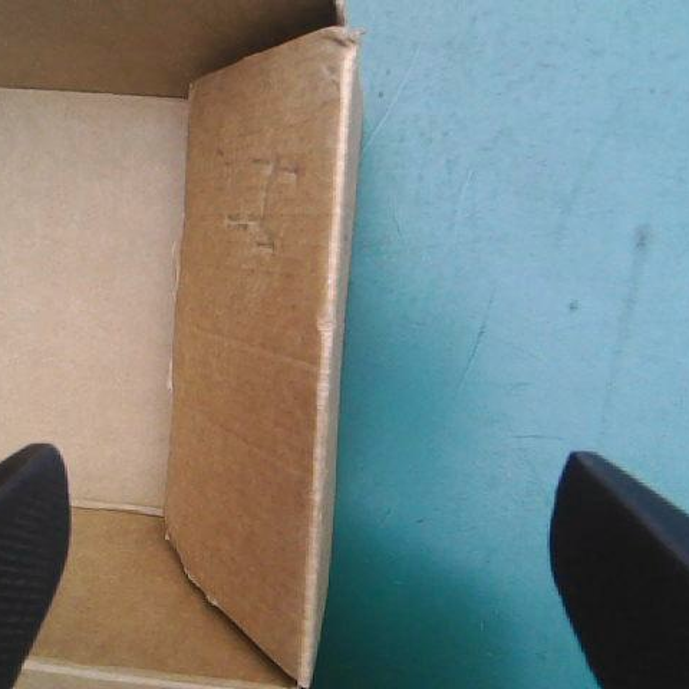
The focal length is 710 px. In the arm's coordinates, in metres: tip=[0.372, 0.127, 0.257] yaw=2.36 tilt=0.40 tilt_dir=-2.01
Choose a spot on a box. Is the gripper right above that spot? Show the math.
Box: at (99, 193)
Going straight down, the gripper lands at: (363, 396)
Offset right in the image ≈ -0.113 m
Offset up in the image ≈ 0.084 m
Image right, in the arm's axes = (cos(yaw), sin(yaw)) = (cos(2.36), sin(2.36)) = (-0.710, 0.704)
Image up, in the arm's axes = (-sin(yaw), cos(yaw)) = (-0.704, -0.710)
Move = offset right × image right + offset up × image up = -0.113 × (-0.710, 0.704) + 0.084 × (-0.704, -0.710) = (0.021, -0.139) m
Target = tip + move = (0.372, 0.127) + (0.021, -0.139) = (0.393, -0.012) m
Length of the move = √(0.021² + (-0.139)²) = 0.141 m
Lined up (within 0.02 m)? 0.141 ≥ 0.02, so no
